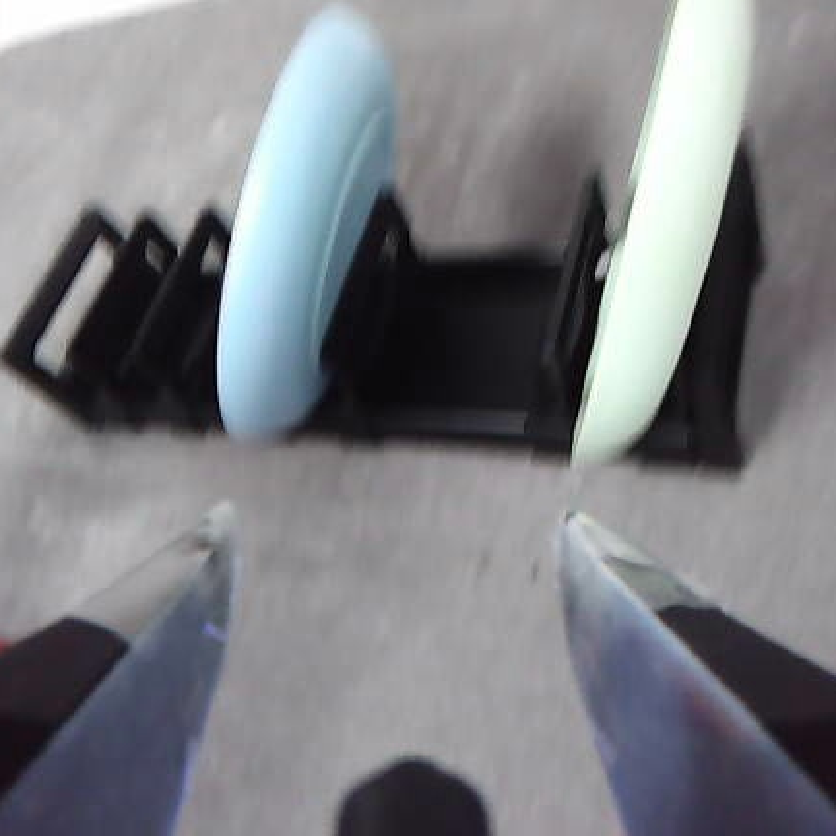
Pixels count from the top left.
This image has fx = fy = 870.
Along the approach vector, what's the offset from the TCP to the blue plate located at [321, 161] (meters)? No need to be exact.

0.23 m

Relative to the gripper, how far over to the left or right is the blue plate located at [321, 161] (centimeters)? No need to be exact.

3 cm to the left

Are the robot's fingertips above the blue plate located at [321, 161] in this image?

no

